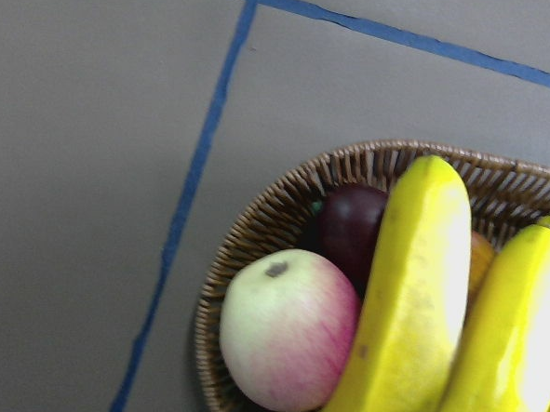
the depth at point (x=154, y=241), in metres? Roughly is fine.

0.30 m

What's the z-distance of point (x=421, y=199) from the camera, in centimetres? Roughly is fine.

20 cm

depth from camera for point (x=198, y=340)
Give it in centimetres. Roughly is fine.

25 cm

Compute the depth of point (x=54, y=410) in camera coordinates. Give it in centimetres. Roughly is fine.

30 cm

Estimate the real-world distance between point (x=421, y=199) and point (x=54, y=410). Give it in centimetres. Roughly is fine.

28 cm

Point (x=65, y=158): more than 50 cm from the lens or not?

no

